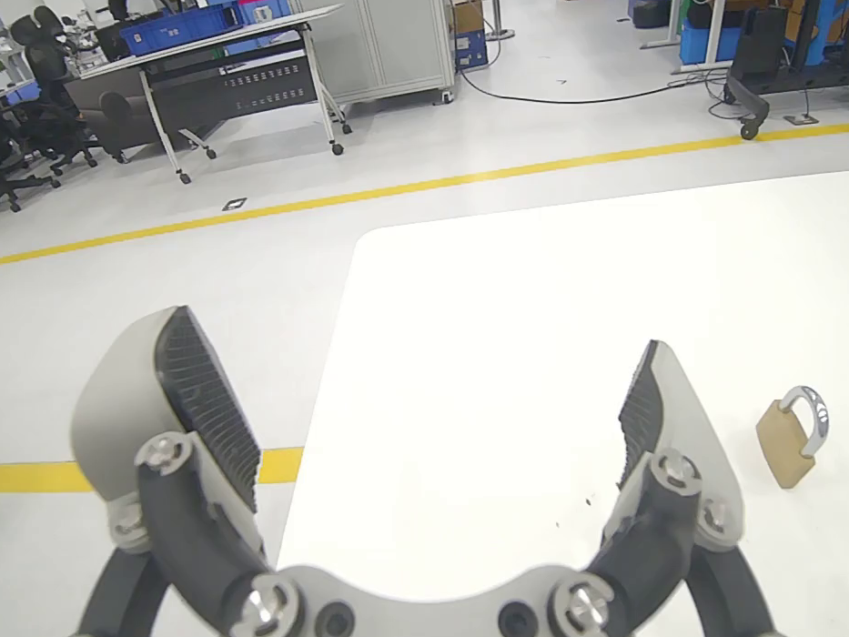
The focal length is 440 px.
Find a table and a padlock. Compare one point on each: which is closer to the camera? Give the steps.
Table: at (509, 297), depth ≈ 41.9 cm
Padlock: at (791, 438), depth ≈ 25.2 cm
Compare the depths: 25.2 < 41.9
Closer to the camera: padlock
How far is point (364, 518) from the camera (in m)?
0.29
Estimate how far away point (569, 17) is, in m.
4.20
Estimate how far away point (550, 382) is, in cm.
34.5
